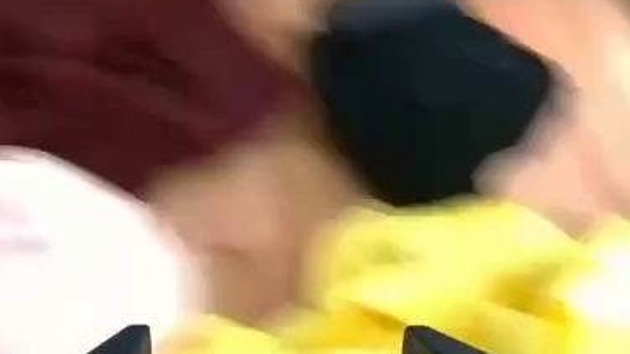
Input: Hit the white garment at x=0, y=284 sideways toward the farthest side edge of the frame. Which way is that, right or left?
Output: right
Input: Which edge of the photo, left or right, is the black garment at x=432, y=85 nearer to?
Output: right
